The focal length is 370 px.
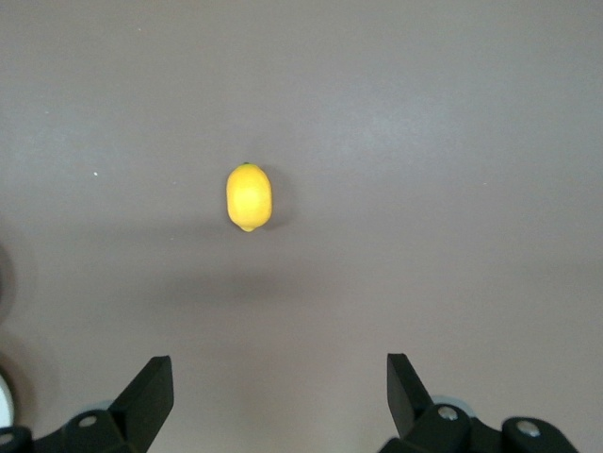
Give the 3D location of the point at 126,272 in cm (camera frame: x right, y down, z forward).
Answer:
(-27.2, 6.8, 55.6)

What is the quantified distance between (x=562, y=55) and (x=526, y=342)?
1.337 ft

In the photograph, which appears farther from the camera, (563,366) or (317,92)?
(563,366)

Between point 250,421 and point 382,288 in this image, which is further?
point 250,421

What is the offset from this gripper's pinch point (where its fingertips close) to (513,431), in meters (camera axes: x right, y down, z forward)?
(0.066, -0.006, -0.069)

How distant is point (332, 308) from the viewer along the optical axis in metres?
0.55

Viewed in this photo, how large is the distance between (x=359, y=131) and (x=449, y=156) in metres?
0.13

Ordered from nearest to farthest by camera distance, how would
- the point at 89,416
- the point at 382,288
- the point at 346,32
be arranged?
the point at 89,416
the point at 346,32
the point at 382,288

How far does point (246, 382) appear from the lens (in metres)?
0.58

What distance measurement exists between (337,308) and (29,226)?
1.595 feet

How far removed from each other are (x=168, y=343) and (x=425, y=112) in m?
0.52

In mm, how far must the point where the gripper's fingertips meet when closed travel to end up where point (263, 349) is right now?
427

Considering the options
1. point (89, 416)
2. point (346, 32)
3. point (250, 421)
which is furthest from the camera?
point (250, 421)

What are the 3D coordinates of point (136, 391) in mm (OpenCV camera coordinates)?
(-56, 54, 120)

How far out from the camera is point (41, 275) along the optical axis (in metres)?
0.56

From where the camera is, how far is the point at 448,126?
19.76 inches

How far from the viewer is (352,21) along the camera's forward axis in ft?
1.59

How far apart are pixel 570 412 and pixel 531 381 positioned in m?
0.08

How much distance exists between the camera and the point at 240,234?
1.770ft

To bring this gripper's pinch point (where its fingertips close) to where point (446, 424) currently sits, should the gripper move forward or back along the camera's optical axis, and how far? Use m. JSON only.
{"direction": "back", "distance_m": 0.065}

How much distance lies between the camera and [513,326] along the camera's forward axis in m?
0.54

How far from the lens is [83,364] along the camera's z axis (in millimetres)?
585

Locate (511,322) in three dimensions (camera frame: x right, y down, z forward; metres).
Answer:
(0.311, 0.141, 0.543)

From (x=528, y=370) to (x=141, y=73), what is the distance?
72.0cm

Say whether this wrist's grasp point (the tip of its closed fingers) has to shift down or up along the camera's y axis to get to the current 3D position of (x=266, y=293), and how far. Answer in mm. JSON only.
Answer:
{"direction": "down", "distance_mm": 39}

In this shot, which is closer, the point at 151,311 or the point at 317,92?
the point at 317,92

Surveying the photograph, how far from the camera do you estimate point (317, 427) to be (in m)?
0.58
